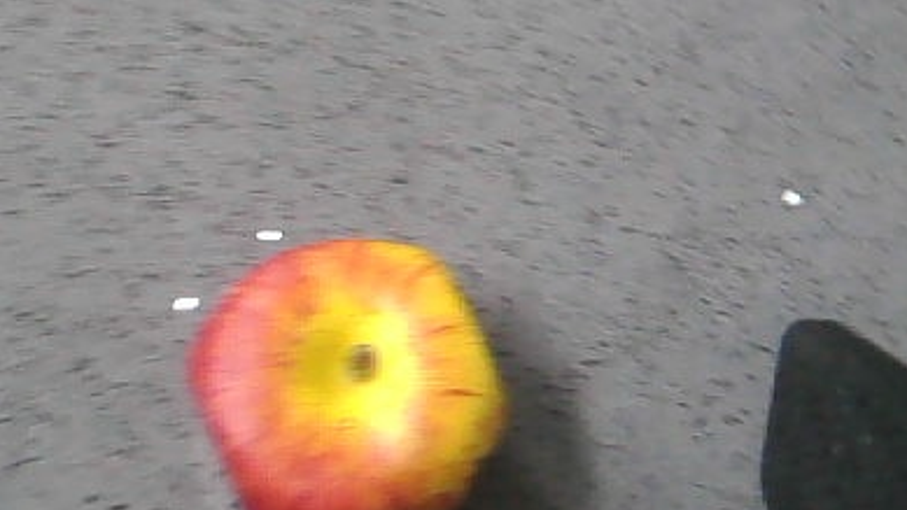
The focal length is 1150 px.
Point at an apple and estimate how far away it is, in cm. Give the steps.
Position in the image: (348, 385)
Opposite edges: (214, 446), (484, 335)
Size in pixels = √((484 − 214)² + (446 − 335)²) = 292 px
Real size ≈ 6.1 cm
Distance from the camera = focal length × real size ÷ size in pixels = 1150 × 6.1 ÷ 292 = 24.0 cm
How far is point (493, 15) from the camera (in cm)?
36.3
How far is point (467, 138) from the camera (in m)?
0.340
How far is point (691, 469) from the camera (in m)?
0.301
